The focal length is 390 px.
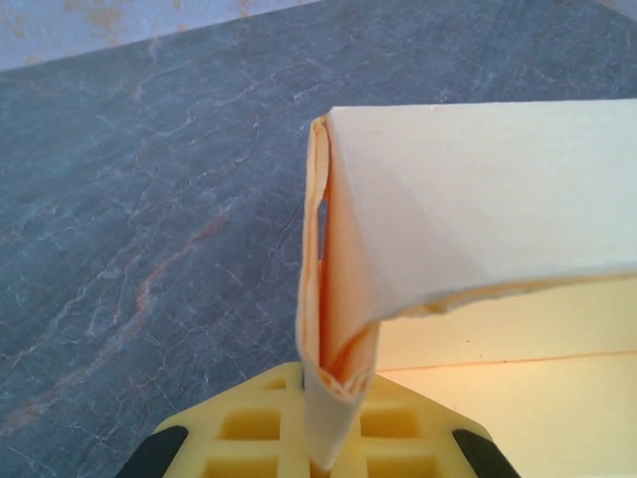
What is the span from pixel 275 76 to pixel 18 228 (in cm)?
24.4

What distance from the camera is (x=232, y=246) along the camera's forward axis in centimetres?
25.4

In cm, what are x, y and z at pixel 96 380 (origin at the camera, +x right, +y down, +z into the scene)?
(-11.2, 7.2, 20.0)

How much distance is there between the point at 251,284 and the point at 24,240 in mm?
147

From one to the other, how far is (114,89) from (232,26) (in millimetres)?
151

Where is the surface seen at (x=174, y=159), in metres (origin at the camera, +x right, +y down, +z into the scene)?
(-0.105, -0.060, 0.295)

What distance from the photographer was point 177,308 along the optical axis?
226 mm

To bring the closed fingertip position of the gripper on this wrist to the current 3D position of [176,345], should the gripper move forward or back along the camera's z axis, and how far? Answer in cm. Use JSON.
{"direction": "forward", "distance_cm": 12.0}

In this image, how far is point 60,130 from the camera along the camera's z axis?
305mm

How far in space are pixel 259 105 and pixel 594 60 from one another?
0.38m

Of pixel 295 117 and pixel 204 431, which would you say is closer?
pixel 204 431

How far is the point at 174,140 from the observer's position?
0.31m

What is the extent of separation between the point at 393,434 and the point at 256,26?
0.45m

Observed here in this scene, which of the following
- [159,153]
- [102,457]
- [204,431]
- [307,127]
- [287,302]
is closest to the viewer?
[204,431]

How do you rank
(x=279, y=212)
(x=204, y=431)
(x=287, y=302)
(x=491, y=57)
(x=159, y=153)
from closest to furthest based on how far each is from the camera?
(x=204, y=431) → (x=287, y=302) → (x=279, y=212) → (x=159, y=153) → (x=491, y=57)

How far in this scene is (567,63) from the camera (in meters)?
0.42

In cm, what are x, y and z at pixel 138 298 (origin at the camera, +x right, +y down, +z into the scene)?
(-10.2, 3.4, 22.8)

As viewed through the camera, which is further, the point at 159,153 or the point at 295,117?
the point at 295,117

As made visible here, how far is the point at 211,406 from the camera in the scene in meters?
0.07

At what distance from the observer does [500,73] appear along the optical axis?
15.77 inches

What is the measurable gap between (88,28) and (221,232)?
0.27 m

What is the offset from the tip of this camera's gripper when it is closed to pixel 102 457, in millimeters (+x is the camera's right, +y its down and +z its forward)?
(-100, 67, 87)

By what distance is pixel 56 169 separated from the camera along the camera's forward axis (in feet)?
0.92

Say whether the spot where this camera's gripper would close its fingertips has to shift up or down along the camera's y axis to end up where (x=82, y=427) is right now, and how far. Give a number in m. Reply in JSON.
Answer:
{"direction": "down", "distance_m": 0.056}

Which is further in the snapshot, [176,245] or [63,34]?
[63,34]

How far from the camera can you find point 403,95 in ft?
1.20

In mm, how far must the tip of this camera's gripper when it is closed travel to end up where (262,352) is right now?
128
